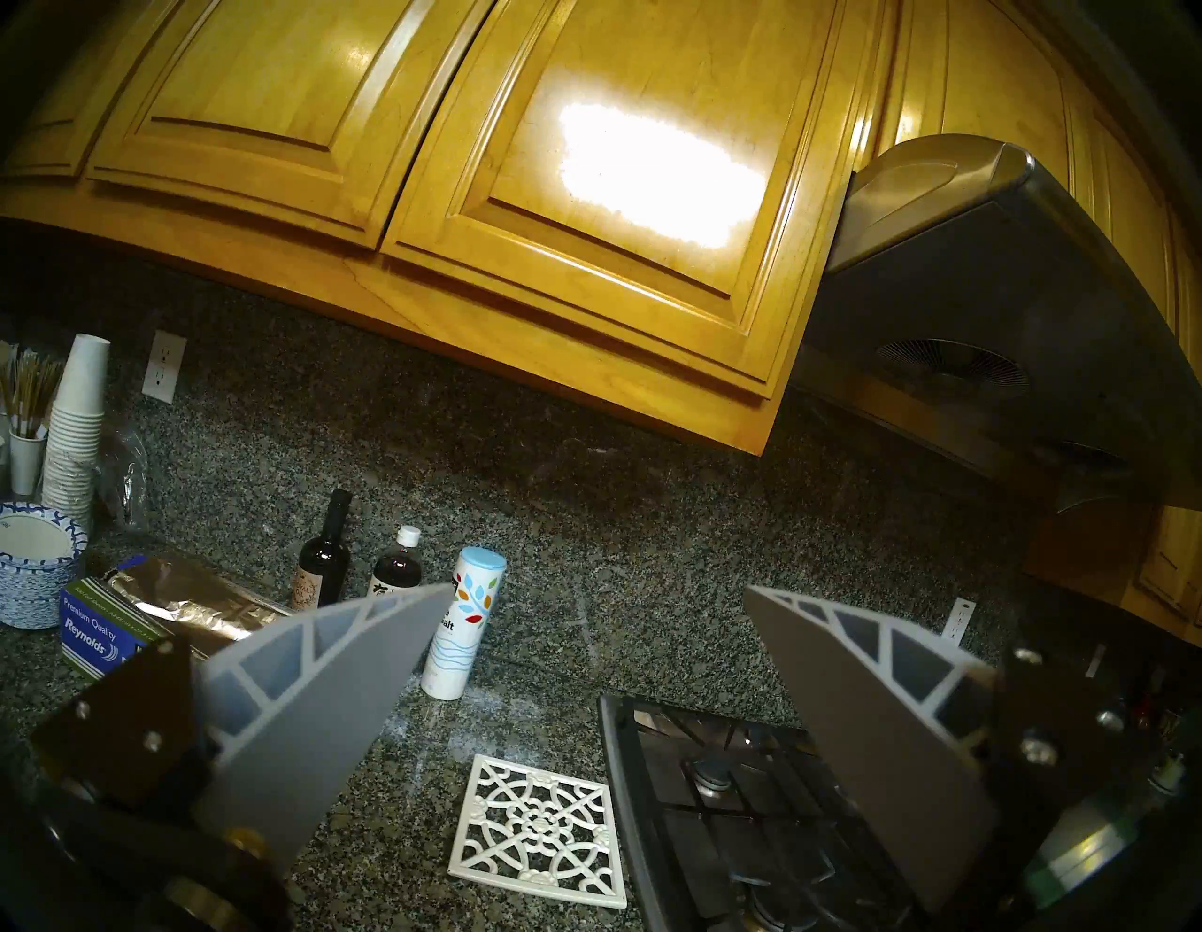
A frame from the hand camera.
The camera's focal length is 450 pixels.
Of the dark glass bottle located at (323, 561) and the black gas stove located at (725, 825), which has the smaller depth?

black gas stove

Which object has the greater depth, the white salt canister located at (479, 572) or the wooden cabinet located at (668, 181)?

white salt canister

